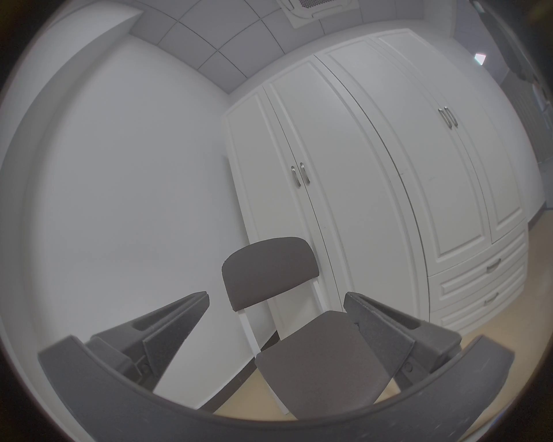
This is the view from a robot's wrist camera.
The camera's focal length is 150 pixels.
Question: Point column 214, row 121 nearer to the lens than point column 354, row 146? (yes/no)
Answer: no

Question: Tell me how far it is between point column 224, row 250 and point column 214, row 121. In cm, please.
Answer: 124.3 centimetres

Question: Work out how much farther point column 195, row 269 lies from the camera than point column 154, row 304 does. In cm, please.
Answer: 23.9 centimetres

